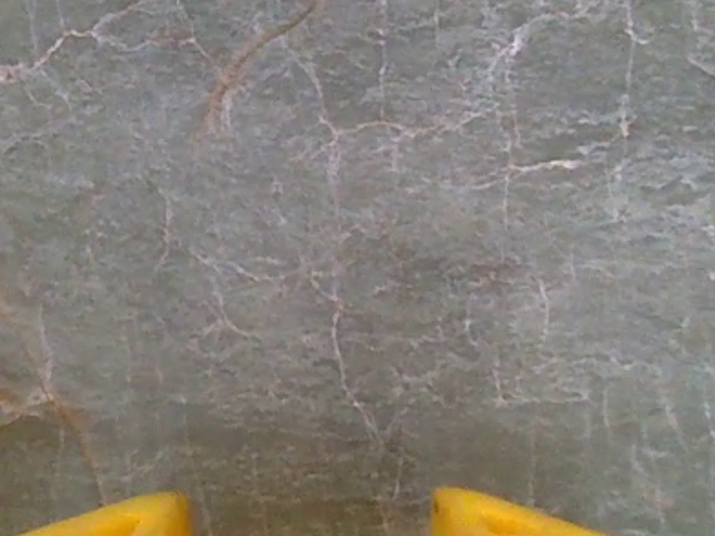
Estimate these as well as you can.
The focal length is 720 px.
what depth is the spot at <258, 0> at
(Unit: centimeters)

11.1 cm.

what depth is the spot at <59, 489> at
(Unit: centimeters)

10.9 cm.

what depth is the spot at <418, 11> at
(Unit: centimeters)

10.9 cm.

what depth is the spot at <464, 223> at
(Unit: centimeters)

10.7 cm.

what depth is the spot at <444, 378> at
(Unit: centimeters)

10.6 cm.

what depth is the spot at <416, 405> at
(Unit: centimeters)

10.6 cm.

